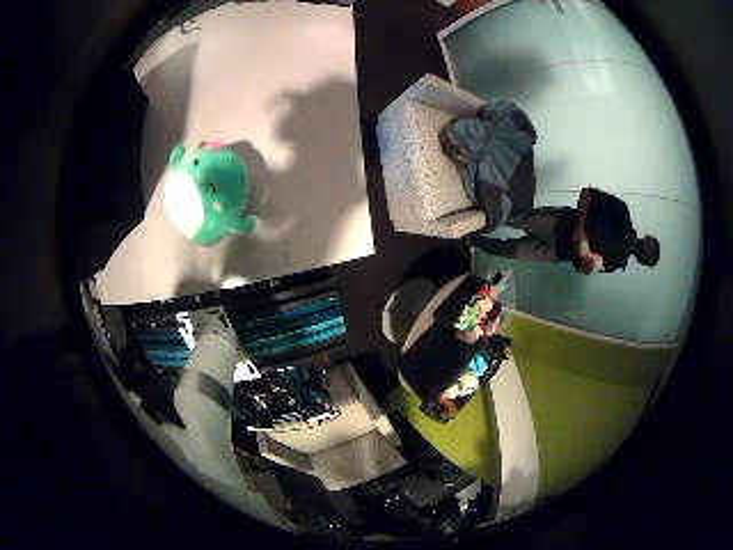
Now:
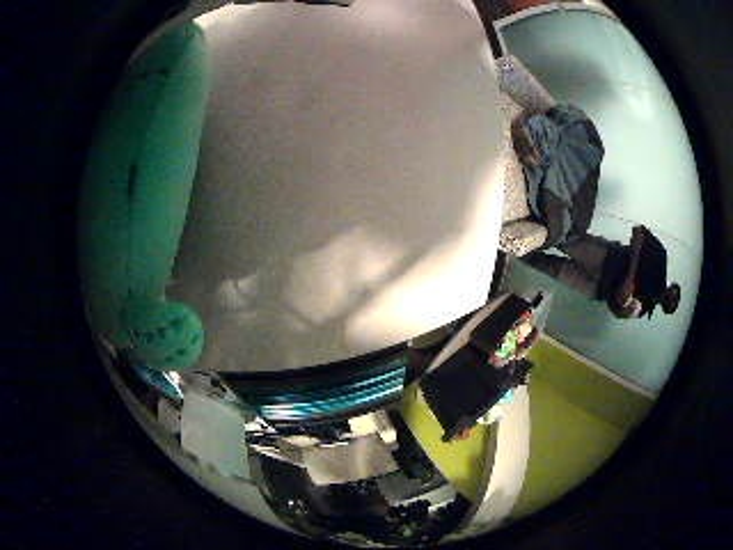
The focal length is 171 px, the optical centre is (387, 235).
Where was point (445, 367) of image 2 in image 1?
[417, 349]
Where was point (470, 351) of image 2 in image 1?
[438, 331]
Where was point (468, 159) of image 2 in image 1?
[335, 179]
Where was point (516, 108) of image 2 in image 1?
[442, 118]
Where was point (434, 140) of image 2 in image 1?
[315, 176]
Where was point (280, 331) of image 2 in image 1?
[263, 255]
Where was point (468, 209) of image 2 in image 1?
[339, 200]
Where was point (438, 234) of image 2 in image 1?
[324, 212]
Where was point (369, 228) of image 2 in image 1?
[293, 211]
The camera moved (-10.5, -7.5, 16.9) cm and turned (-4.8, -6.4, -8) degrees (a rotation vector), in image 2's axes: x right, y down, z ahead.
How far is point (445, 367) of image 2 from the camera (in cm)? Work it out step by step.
In image 1: (417, 349)
Lens distortion: too large to triangulate
Depth: about 64.2 cm
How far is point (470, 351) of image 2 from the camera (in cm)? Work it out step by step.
In image 1: (438, 331)
Lens distortion: too large to triangulate
Depth: about 67.0 cm
